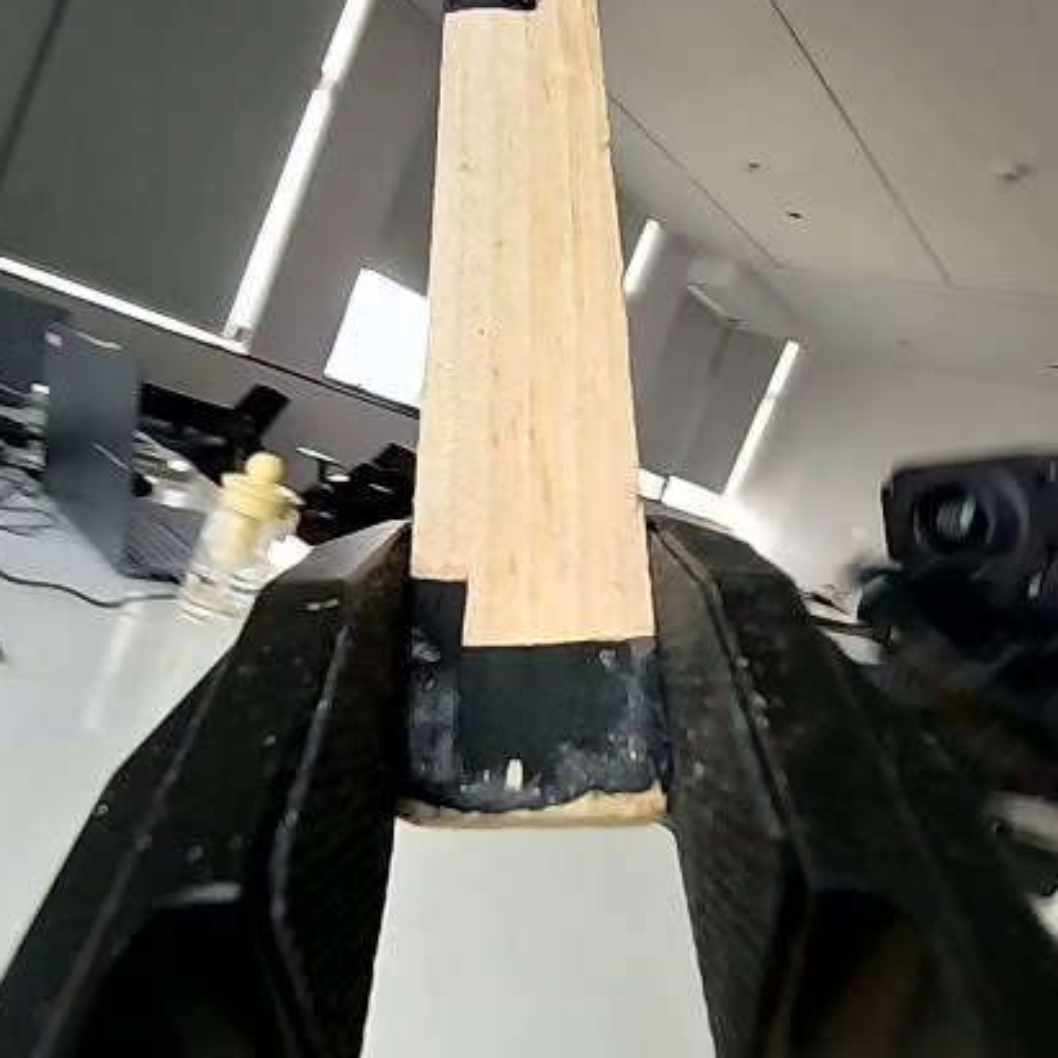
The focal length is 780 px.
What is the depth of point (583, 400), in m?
0.11
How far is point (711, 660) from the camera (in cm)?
6.9
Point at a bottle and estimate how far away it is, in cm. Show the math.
Position in the image: (256, 510)
Endpoints: (211, 613), (277, 456)
Apparent span = √((277 − 211)² + (613 − 456)²) = 170 px
True span ≈ 17.6 cm
Depth = focal length × true span ÷ apparent span = 780 × 17.6 ÷ 170 = 80.8 cm
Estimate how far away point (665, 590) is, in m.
0.09
